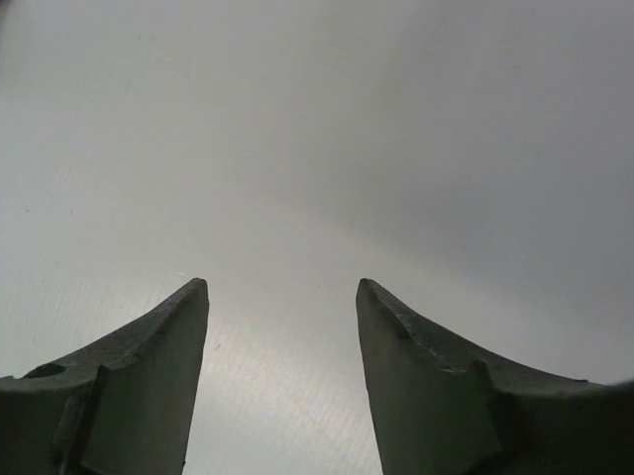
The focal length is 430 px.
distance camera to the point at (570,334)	22.8 cm
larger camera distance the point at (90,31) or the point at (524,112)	The point at (90,31)
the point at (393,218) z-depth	24.3 cm
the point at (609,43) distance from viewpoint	22.3 cm
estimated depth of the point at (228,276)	26.0 cm
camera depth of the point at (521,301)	23.2 cm
